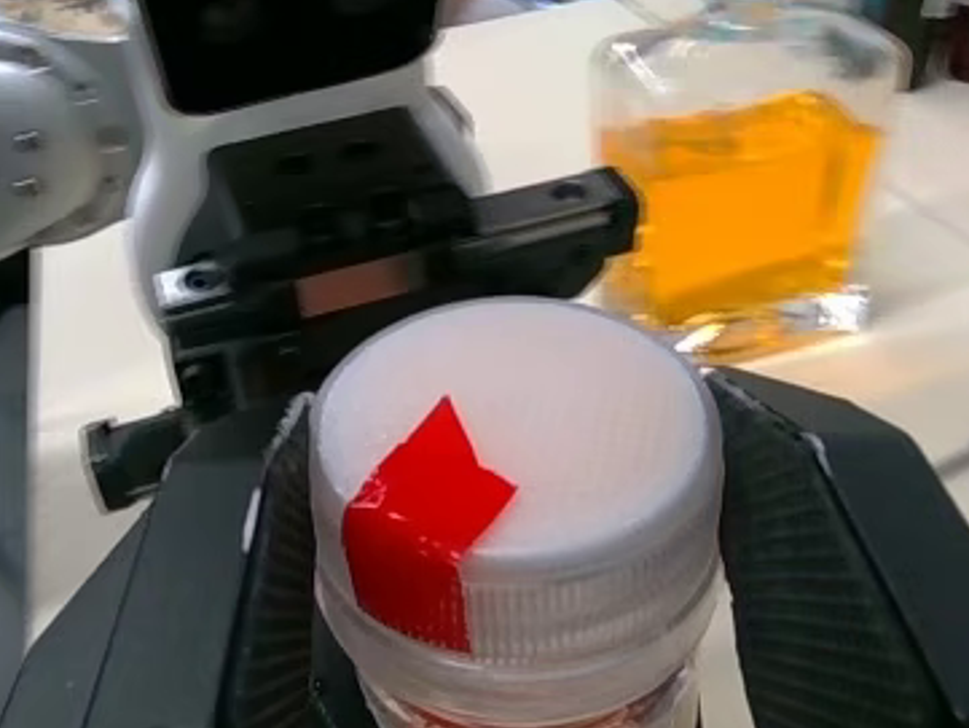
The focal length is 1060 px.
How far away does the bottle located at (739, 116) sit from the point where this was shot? It's about 35 cm away.
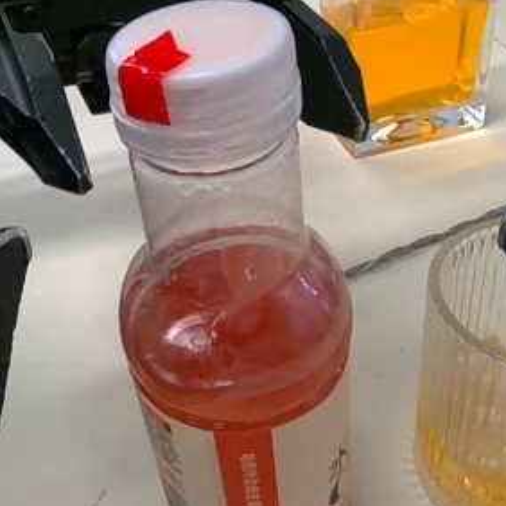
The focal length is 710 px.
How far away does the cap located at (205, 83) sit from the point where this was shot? It's about 13 cm away.
